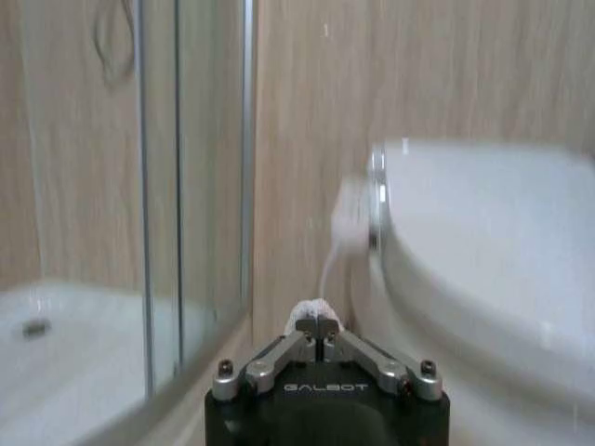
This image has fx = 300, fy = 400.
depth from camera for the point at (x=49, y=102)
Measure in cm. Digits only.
112.2
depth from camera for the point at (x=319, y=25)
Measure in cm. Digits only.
94.0
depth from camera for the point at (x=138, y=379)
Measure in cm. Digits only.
81.8
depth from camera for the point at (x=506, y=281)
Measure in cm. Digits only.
34.2
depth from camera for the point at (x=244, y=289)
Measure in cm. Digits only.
103.2
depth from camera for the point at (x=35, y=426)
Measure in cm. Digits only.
68.6
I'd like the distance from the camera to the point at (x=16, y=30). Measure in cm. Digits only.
109.2
